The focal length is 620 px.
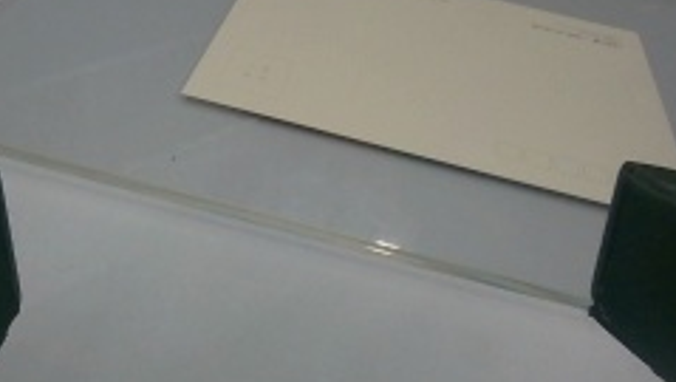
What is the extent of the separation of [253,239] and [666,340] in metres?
0.12

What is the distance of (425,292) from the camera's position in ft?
0.58

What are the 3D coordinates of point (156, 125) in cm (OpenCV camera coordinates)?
(-6.1, -2.2, 20.2)

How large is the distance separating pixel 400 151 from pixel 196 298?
9.2cm

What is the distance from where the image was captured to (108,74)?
216 mm

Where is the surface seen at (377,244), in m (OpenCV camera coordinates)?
(0.011, 0.016, 0.185)

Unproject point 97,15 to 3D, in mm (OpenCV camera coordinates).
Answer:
(-97, -71, 241)

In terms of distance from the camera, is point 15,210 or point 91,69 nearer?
point 15,210

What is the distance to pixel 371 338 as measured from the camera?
0.16 meters

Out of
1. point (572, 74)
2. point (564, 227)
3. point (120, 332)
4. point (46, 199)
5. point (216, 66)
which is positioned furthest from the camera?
point (572, 74)

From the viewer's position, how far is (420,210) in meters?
0.20

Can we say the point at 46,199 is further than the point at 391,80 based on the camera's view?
No

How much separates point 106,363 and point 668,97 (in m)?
0.25

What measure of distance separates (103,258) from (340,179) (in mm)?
79

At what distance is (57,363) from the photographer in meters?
0.14

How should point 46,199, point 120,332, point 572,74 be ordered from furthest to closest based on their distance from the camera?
point 572,74, point 46,199, point 120,332

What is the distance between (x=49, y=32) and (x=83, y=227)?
3.98 inches

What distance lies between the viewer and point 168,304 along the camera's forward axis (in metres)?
0.15

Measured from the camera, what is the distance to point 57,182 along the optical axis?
0.18 meters

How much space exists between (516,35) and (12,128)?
0.719 ft

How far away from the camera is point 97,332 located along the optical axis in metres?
0.14

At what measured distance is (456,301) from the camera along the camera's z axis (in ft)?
0.58
